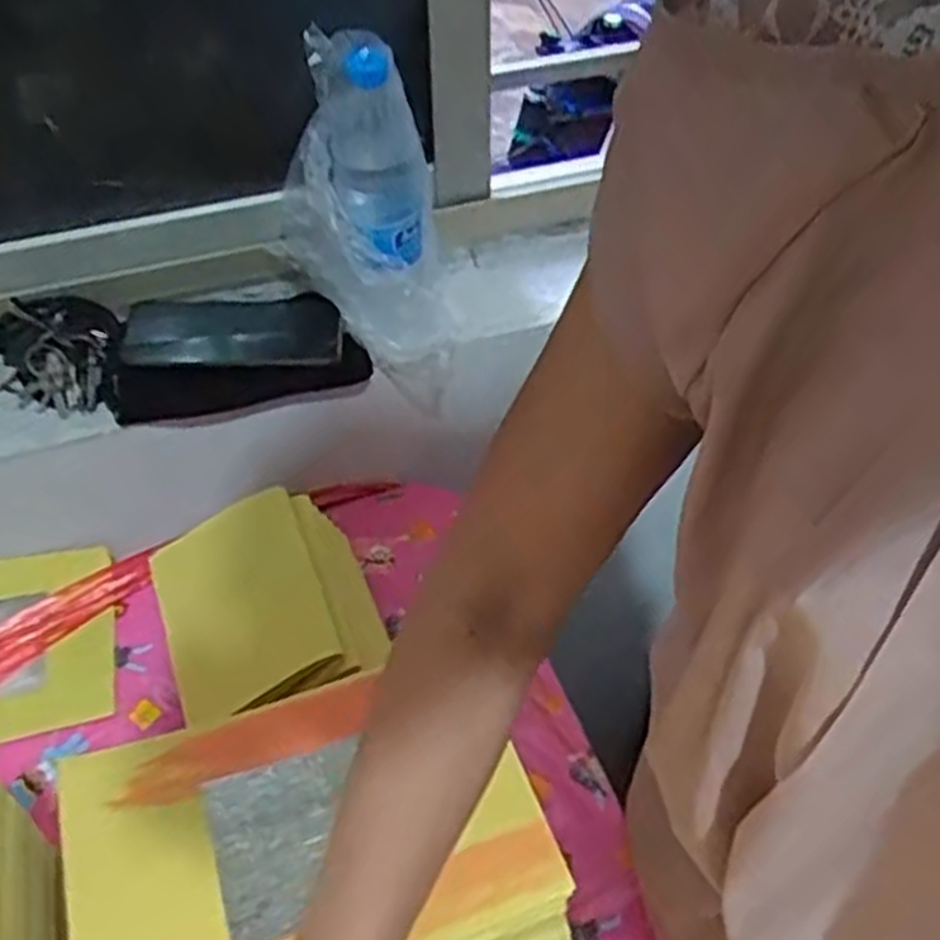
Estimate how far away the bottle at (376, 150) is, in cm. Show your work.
Edges: (348, 33), (405, 270)
Physical size ≈ 18.1 cm
Apparent size = √((405 - 348)² + (270 - 33)²) = 244 px
Focal length ≈ 960 px
Depth = focal length × physical size / apparent size = 960 × 18.1 / 244 = 71.2 cm
